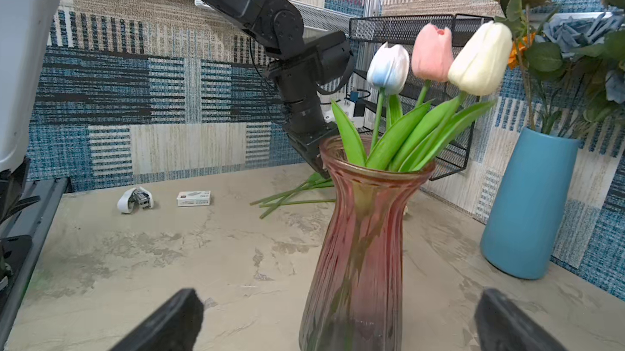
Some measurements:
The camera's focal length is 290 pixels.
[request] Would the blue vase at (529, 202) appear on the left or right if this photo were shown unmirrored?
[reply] Right
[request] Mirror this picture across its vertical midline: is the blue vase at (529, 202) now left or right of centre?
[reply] Left
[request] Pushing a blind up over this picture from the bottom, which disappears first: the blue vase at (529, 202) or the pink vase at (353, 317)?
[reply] The pink vase
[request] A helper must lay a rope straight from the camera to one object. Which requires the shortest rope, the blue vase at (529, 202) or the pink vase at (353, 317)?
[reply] The pink vase
